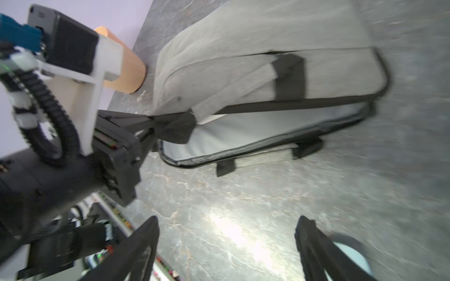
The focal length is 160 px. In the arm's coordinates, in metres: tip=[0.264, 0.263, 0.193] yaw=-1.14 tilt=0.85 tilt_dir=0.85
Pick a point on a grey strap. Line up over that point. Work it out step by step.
Grey strap: pixel (252, 82)
Spot straight below the gripper: (272, 204)
Gap right in the picture ≈ 0.007 m, after correcting for the viewing angle (in raw pixels, the point is left of the landing spot)
Gap up in the picture ≈ 0.128 m
Picture right, in the arm's axes = (cos(yaw), sin(yaw)) = (cos(-1.14), sin(-1.14)) = (0.418, -0.909)
Picture up, in the arm's axes = (-sin(yaw), cos(yaw)) = (0.909, 0.418)
Move = gap right * picture right + gap up * picture up = 0.007 * (0.418, -0.909) + 0.128 * (0.909, 0.418) = (0.119, 0.047) m
Goal = tip + move = (0.264, 0.263) + (0.119, 0.047) = (0.383, 0.310) m
Length of the move = sqrt(0.119^2 + 0.047^2) = 0.128 m
Lined up to begin with (within 0.02 m)? 0.128 >= 0.02, so no
